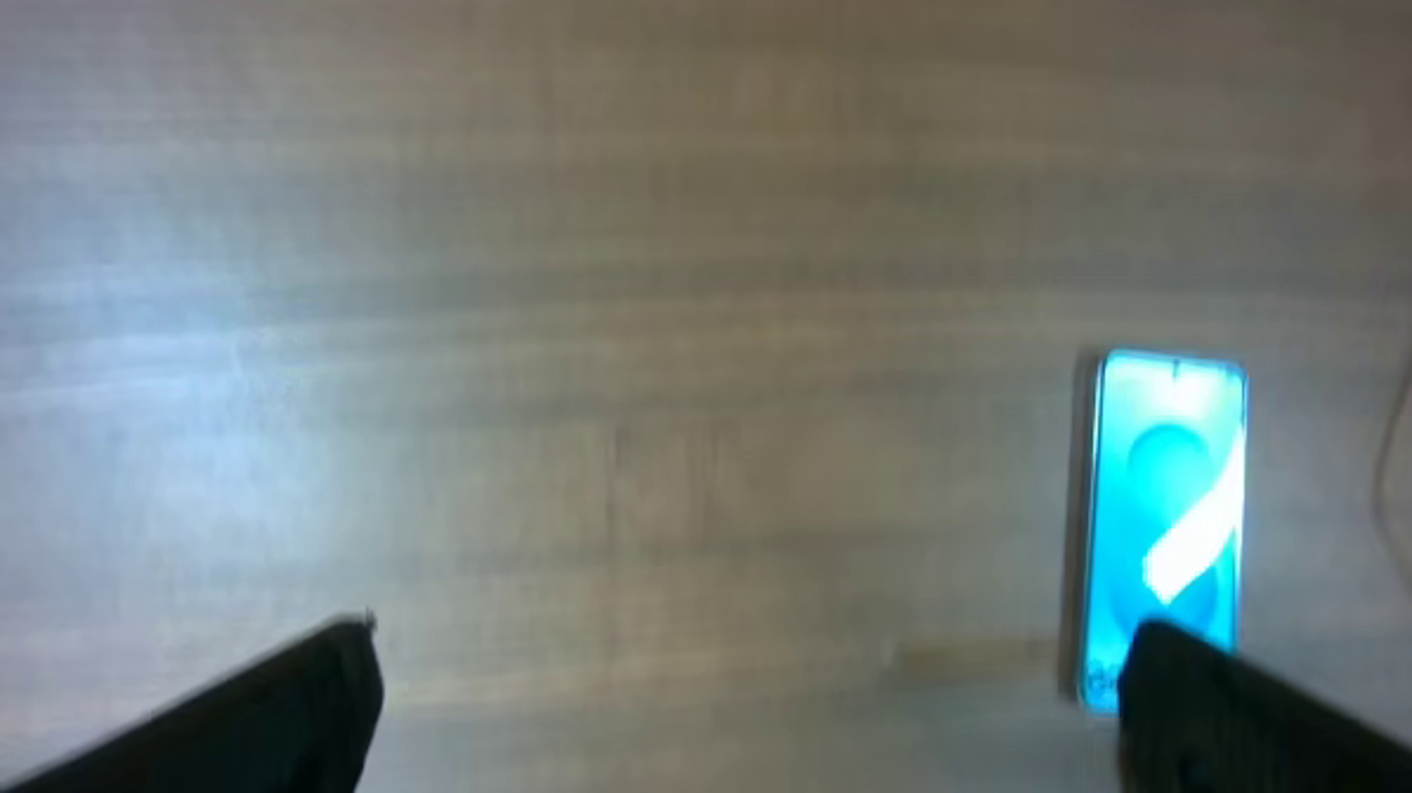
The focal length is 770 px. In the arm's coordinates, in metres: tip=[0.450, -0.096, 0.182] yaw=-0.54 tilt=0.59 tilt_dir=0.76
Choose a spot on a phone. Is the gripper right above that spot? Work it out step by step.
Phone: pixel (1167, 400)
Going straight down, the gripper lands at: (663, 536)
Offset right in the picture ≈ 0.208 m
Offset up in the picture ≈ 0.055 m
Picture right, in the arm's axes = (cos(yaw), sin(yaw)) = (cos(-0.54), sin(-0.54)) = (0.858, -0.514)
Picture up, in the arm's axes = (-sin(yaw), cos(yaw)) = (0.514, 0.858)
Move = offset right × picture right + offset up × picture up = 0.208 × (0.858, -0.514) + 0.055 × (0.514, 0.858) = (0.207, -0.060) m
Target = tip + move = (0.450, -0.096) + (0.207, -0.060) = (0.657, -0.156) m
Distance to move = √(0.207² + (-0.060)²) = 0.216 m
Lined up (within 0.02 m)? 0.216 ≥ 0.02, so no
